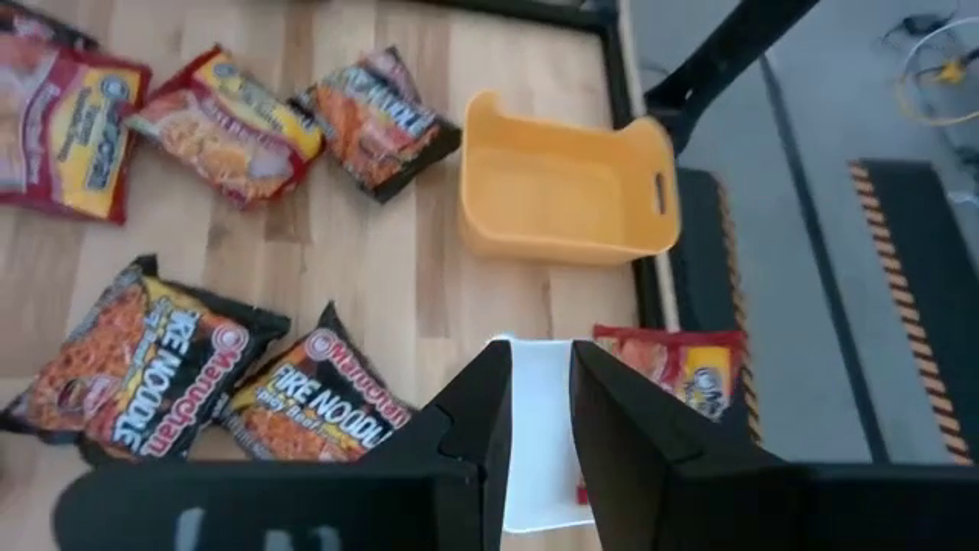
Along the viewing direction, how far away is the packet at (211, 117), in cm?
41.2 cm.
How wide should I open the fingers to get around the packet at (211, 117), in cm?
9.4 cm.
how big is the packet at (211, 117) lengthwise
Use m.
0.136 m.
